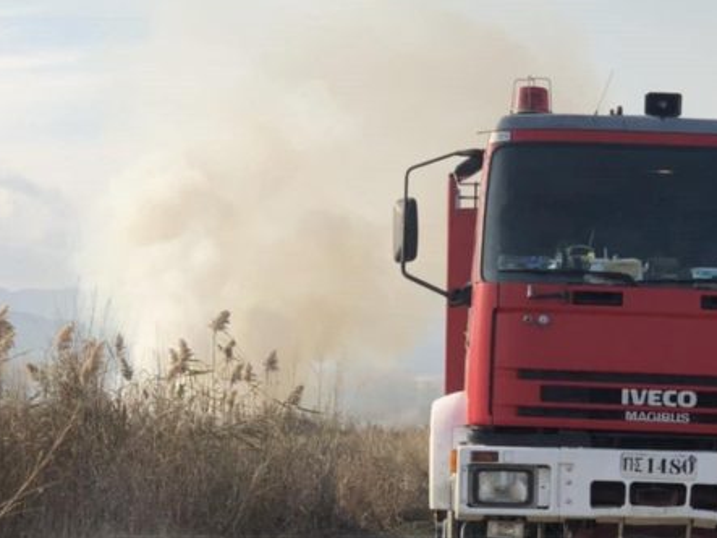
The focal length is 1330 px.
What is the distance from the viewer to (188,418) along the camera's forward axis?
1385cm

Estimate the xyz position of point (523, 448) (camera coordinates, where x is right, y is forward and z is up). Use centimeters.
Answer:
(92, 733, -100)

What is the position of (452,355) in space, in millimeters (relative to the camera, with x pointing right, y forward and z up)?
(681, 9580, -628)

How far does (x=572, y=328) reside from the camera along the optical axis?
7.59 meters

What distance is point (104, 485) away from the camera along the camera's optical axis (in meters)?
12.7

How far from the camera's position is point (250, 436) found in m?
13.9

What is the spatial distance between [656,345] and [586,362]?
41 cm

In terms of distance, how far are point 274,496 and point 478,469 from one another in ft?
19.6

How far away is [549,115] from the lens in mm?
8245

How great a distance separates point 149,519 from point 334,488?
1.91 metres

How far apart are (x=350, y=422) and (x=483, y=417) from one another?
844 cm

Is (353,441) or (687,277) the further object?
(353,441)

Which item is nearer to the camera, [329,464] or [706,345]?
[706,345]

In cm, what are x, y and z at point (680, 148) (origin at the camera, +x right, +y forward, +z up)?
(196, 800, 73)

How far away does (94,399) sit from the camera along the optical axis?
13.7 metres

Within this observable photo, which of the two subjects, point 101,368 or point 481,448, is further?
point 101,368

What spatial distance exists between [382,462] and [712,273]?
309 inches

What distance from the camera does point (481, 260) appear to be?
25.9 ft

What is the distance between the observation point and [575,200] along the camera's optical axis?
26.1ft

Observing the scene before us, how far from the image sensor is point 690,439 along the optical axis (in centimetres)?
750

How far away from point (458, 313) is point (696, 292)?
2397 mm
